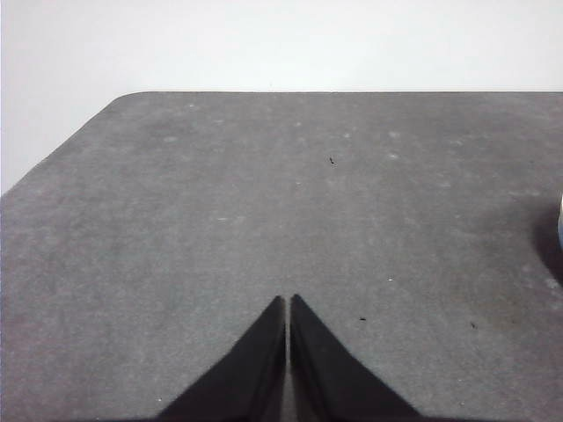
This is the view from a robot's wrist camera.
Prompt: Of the spot at <305, 175> and the spot at <381, 324>, which is a longer way from the camera? Answer in a sentence.
Response: Seen from the camera, of the spot at <305, 175> and the spot at <381, 324> the further one is the spot at <305, 175>.

Prompt: how far is it the desk at <265, 194> to the spot at <84, 178>
(in cm) Answer in a sentence.
Response: The straight-line distance between the desk at <265, 194> and the spot at <84, 178> is 20.0cm.

Prompt: depth of the desk at <265, 194>
(in cm) Answer in a sentence.
Response: The desk at <265, 194> sits 40.9cm from the camera.

Prompt: whats closer to the camera the spot at <220, 376> or the spot at <398, 164>
Answer in a sentence.
Response: Between the spot at <220, 376> and the spot at <398, 164>, the one that comes first in depth is the spot at <220, 376>.

Prompt: Along the viewing direction, how far away is the spot at <122, 126>? (in cm) Answer in a sentence.
Response: The spot at <122, 126> lies at roughly 56.9cm from the camera.

